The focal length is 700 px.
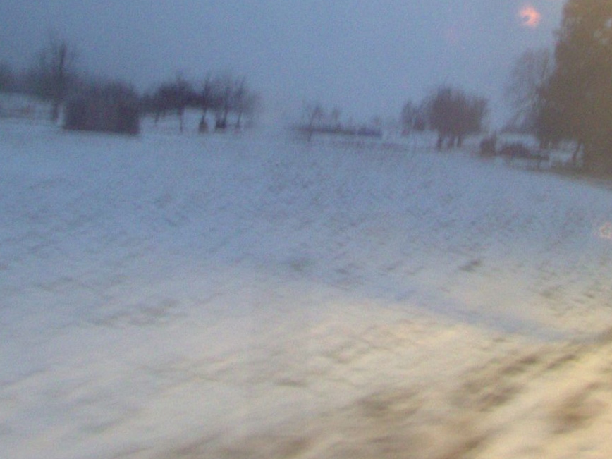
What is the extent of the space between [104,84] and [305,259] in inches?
2061

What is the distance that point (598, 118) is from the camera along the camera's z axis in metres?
47.0

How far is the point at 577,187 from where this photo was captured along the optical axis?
1287 inches

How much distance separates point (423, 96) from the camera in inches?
2927

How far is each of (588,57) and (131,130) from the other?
3701 centimetres

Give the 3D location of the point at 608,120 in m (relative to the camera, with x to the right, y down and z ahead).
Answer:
(20.84, -7.19, 47.95)

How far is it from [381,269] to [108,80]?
52615 millimetres

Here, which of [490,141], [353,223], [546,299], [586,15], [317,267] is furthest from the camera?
[490,141]

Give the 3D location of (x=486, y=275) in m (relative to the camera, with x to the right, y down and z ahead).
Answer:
(2.96, 0.71, 11.50)

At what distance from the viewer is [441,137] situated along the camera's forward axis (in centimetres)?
7625

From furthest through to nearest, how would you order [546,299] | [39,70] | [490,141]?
1. [39,70]
2. [490,141]
3. [546,299]

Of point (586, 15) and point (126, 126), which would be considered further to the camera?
point (126, 126)

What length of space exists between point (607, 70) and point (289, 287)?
1864 inches

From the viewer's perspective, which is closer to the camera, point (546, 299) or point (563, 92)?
point (546, 299)

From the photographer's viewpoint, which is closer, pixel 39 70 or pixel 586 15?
pixel 586 15

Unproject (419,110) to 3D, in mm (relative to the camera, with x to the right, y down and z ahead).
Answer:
(12370, -12499, 75385)

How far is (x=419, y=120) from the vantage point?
243 feet

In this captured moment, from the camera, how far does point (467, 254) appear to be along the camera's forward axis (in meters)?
13.5

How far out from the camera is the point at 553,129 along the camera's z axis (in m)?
52.3

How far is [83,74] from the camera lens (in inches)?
2928

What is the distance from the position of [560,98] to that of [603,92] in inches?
270

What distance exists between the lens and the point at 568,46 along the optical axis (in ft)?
168

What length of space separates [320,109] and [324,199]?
5576 cm
